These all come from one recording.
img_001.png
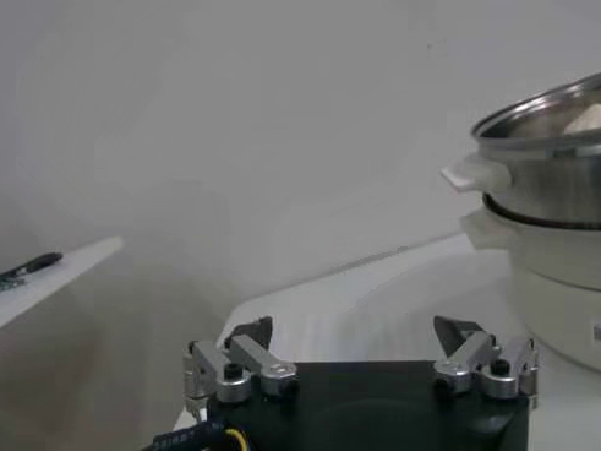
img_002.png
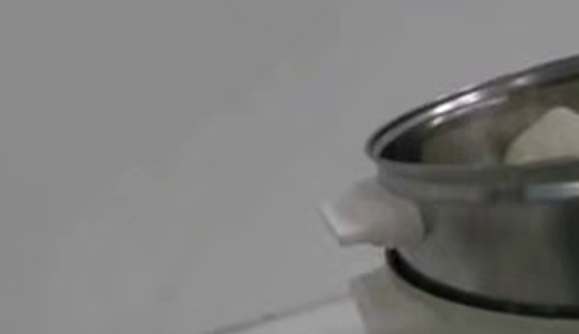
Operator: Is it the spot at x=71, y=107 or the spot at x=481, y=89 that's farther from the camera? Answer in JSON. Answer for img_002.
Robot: {"result": "spot at x=71, y=107"}
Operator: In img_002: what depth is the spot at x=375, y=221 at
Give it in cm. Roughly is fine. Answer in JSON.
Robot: {"result_cm": 35}
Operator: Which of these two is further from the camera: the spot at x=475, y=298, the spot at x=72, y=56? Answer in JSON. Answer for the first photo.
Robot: {"result": "spot at x=72, y=56"}
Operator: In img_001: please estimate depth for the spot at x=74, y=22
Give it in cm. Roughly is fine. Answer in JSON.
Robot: {"result_cm": 69}
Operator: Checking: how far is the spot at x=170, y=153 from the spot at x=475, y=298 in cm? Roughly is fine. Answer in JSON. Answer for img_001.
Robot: {"result_cm": 56}
